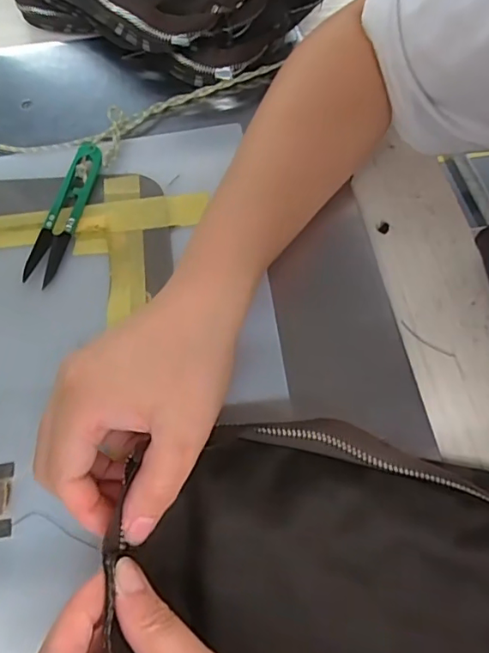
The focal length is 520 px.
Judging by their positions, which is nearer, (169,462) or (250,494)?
(169,462)

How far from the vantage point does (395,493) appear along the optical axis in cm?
26.6

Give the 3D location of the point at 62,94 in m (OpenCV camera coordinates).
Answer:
(-0.143, -0.181, 0.374)

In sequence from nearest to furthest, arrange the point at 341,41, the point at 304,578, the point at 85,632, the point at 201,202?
the point at 85,632
the point at 304,578
the point at 341,41
the point at 201,202

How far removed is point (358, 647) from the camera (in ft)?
0.819

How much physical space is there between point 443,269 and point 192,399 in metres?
0.194

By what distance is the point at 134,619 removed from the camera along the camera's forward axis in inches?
8.65

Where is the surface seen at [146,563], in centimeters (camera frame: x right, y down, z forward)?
(-4.4, 10.1, 24.6)

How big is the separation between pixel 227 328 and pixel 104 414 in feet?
0.226

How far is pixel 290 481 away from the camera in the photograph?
261 millimetres

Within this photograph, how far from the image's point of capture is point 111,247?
32.5 cm

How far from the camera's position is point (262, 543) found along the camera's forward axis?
25.1 cm

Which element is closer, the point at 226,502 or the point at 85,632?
the point at 85,632

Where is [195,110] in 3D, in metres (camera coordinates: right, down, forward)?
(-0.038, -0.167, 0.381)

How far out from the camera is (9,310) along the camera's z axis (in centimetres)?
30.7

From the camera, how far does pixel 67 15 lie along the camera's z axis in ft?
1.308

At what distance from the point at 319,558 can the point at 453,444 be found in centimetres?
9.8

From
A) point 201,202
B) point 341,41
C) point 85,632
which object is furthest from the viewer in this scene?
point 201,202

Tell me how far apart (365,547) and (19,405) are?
0.618ft

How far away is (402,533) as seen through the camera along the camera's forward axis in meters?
0.258

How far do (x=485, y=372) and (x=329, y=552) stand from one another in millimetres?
137

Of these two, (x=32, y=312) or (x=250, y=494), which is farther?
(x=32, y=312)

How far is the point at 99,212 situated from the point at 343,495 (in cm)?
21.7
